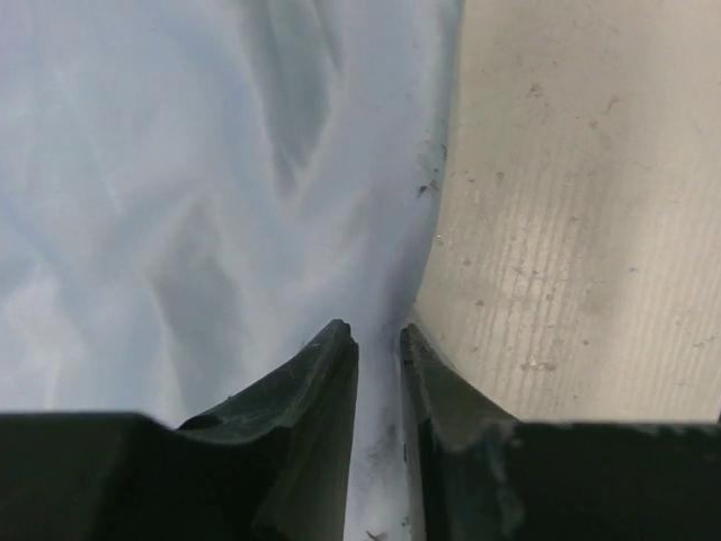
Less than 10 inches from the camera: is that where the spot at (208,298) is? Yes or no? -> Yes.
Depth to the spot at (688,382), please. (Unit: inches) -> ~7.4 inches.
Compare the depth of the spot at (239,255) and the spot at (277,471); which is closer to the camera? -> The spot at (277,471).
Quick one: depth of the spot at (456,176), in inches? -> ~7.4 inches.
